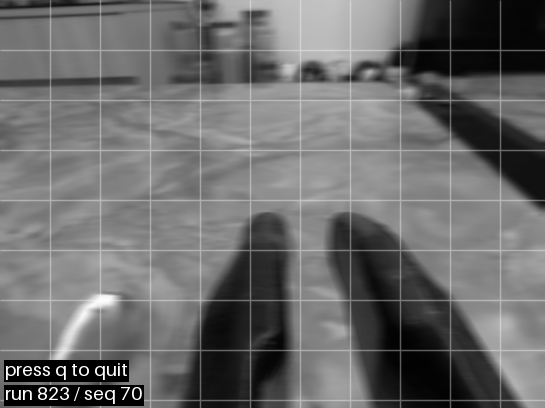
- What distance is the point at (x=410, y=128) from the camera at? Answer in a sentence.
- The point at (x=410, y=128) sits about 44.7cm away.
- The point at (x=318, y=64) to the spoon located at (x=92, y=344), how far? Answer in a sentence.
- The distance is about 118.6cm.
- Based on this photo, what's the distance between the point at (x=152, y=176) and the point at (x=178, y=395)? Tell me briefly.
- Looks like 23.6cm.
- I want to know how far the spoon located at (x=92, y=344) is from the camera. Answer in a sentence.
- The camera is 15.7cm from the spoon located at (x=92, y=344).
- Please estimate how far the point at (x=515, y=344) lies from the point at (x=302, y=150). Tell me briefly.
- Approximately 27.2cm.
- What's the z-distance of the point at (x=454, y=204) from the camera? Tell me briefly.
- Maybe 28.1cm.
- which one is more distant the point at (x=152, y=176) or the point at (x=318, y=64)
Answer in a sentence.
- The point at (x=318, y=64) is more distant.
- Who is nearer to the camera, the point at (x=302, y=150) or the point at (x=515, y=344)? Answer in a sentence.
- The point at (x=515, y=344) is closest.
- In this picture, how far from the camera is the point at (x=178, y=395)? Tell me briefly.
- Around 14.8cm.
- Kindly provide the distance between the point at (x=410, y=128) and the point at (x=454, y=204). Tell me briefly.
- Estimated: 19.5cm.
